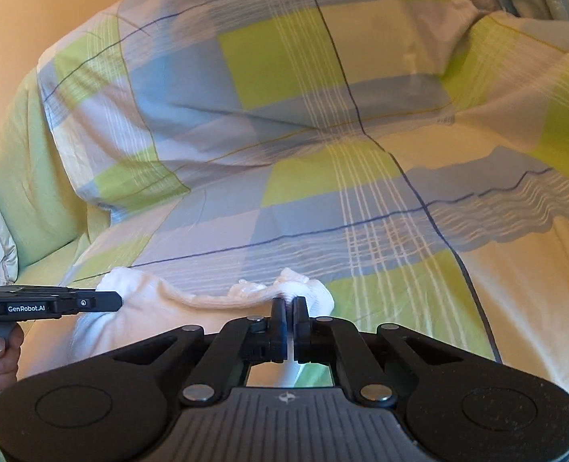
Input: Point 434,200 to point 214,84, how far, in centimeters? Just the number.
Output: 37.8
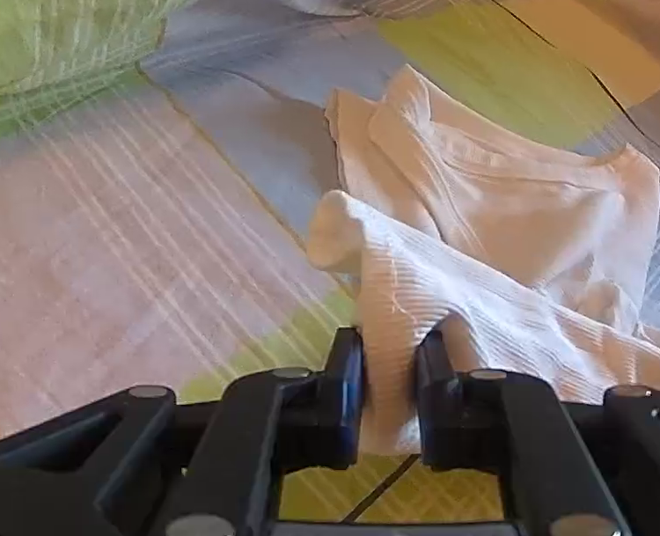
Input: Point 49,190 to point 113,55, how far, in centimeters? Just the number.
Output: 6.5
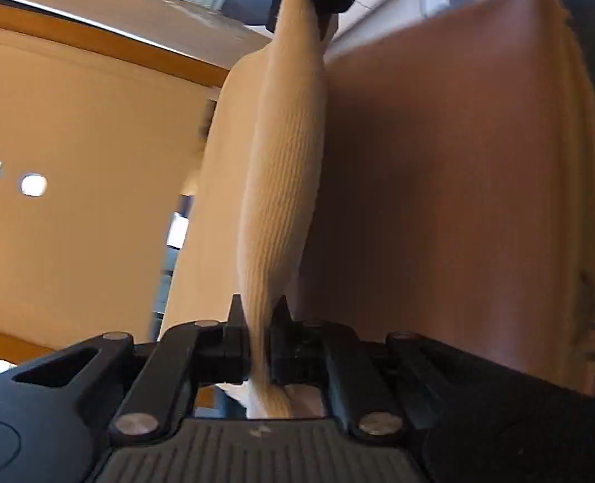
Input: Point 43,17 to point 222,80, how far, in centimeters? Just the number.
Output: 22.6
